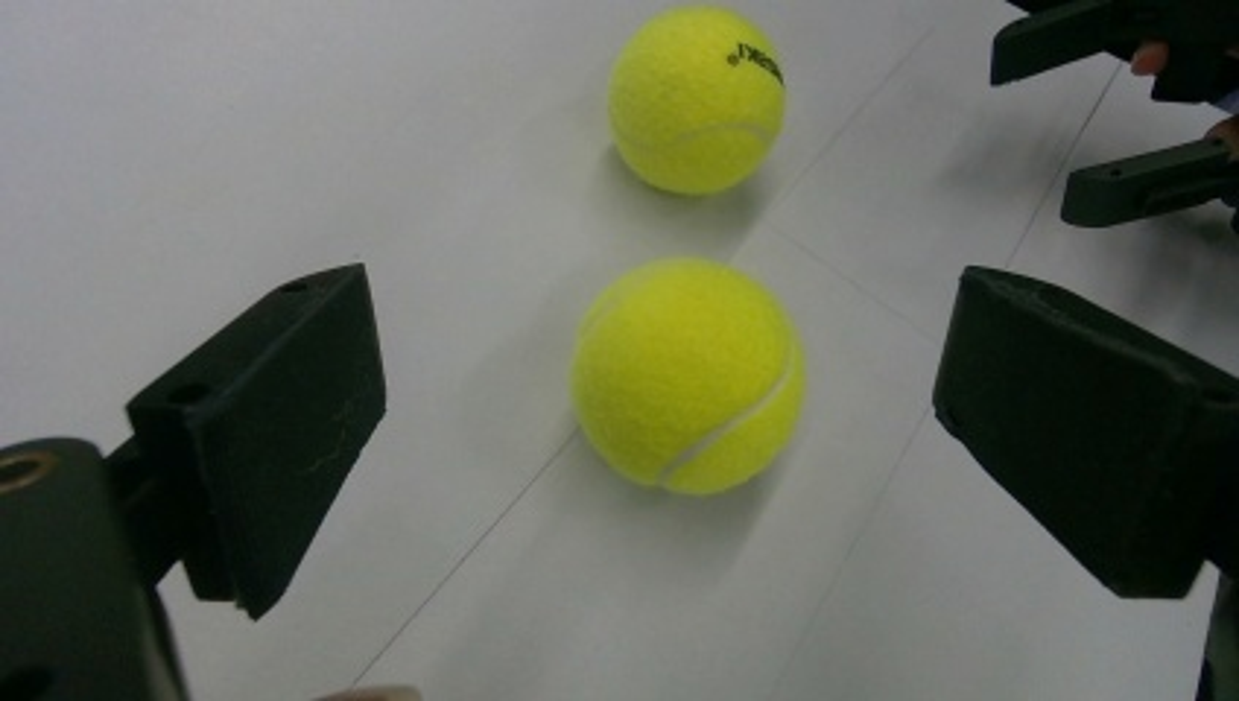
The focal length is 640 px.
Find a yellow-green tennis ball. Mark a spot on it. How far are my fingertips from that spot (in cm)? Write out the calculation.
Where the fingertips would meet: pixel (647, 323), depth ≈ 10.8 cm
Yellow-green tennis ball: pixel (694, 74), depth ≈ 20.9 cm
Ahead = object depth − fingertip depth = 20.9 − 10.8 = 10.1 cm
Right of the fingertips ≈ 2.0 cm
Down from the fingertips ≈ -8.7 cm
Straight-line distance = √(ahead² + right² + down²) = √(10.1² + 2.0² + (-8.7)²) = 13.5 cm
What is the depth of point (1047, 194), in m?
0.298
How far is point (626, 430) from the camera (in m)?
0.161
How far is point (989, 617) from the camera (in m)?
0.199
